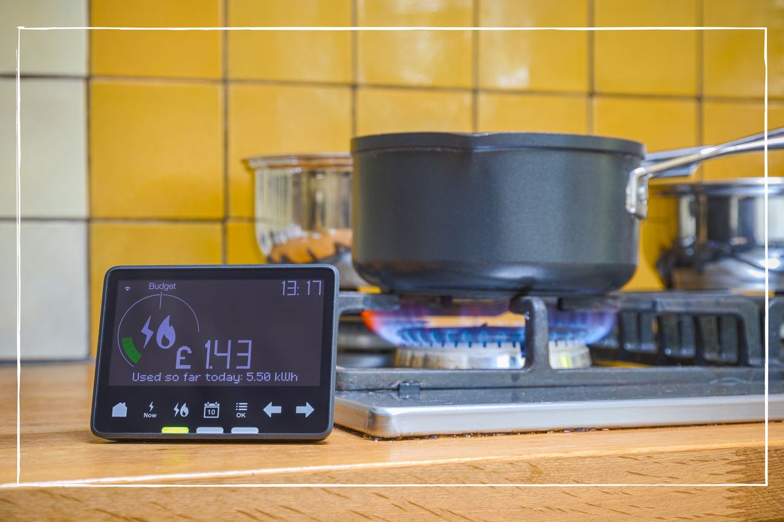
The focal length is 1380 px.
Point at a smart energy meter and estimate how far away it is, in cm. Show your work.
Pixel: (215, 354)
Edges: (95, 365), (333, 344)
Apparent span = √((333 − 95)² + (365 − 344)²) = 239 px
Physical span ≈ 13.1 cm
Distance = focal length × physical span / apparent span = 1380 × 13.1 / 239 = 75.6 cm
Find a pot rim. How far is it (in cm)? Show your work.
Pixel: (495, 142)
Edges: (351, 139), (643, 144)
Apparent span = √((643 − 351)² + (144 − 139)²) = 292 px
Physical span ≈ 18.2 cm
Distance = focal length × physical span / apparent span = 1380 × 18.2 / 292 = 86.0 cm
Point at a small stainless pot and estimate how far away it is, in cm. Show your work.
Pixel: (305, 209)
Edges: (282, 156), (343, 287)
Apparent span = √((343 − 282)² + (287 − 156)²) = 145 px
Physical span ≈ 11.7 cm
Distance = focal length × physical span / apparent span = 1380 × 11.7 / 145 = 111.4 cm
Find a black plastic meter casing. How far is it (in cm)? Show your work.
Pixel: (224, 396)
Edges: (95, 382), (332, 365)
Apparent span = √((332 − 95)² + (382 − 365)²) = 238 px
Physical span ≈ 12.9 cm
Distance = focal length × physical span / apparent span = 1380 × 12.9 / 238 = 74.8 cm
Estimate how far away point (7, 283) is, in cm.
119.3
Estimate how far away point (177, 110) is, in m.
1.25
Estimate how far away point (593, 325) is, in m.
0.94
